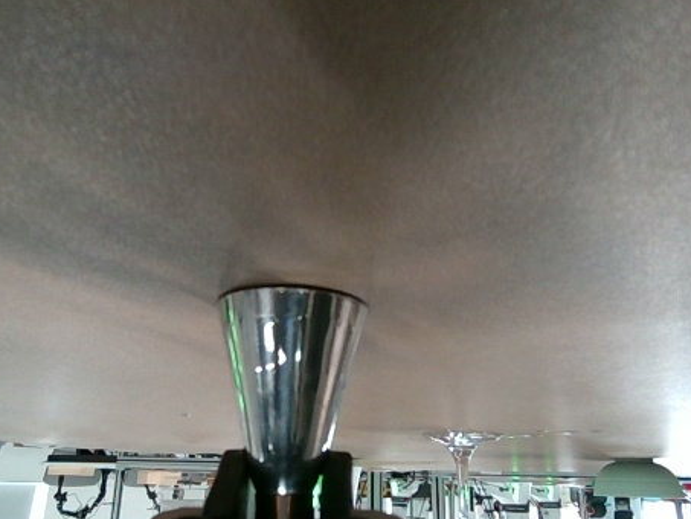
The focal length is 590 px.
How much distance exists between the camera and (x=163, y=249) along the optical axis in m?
0.120

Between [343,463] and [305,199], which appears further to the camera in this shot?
[343,463]

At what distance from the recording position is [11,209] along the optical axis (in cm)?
10.2

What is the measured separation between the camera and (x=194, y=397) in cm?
32.5

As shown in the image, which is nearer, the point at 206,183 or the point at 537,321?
the point at 206,183

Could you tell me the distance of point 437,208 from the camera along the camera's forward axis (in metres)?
0.102

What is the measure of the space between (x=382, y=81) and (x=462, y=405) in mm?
299

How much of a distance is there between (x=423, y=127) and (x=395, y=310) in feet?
0.280

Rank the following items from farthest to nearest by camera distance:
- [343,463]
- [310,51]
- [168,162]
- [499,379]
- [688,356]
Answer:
[499,379]
[688,356]
[343,463]
[168,162]
[310,51]

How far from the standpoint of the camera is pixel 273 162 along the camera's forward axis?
0.088 meters

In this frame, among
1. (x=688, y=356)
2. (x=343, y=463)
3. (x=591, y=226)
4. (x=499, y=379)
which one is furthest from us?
(x=499, y=379)

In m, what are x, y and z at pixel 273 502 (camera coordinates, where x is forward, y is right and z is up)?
(0.136, -0.017, -0.057)

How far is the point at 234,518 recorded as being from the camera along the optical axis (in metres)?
0.128

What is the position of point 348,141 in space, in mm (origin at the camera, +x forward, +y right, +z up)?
(83, 0, 16)

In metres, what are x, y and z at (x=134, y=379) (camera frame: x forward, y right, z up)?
(0.270, -0.099, -0.056)

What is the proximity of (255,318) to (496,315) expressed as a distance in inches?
2.64

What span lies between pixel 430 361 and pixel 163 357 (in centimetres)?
10.2

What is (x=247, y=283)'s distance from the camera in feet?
0.449

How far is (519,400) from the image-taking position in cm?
31.9

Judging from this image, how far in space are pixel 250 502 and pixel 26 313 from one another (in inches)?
3.33

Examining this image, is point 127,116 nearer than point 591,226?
Yes

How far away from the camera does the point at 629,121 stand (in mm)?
78
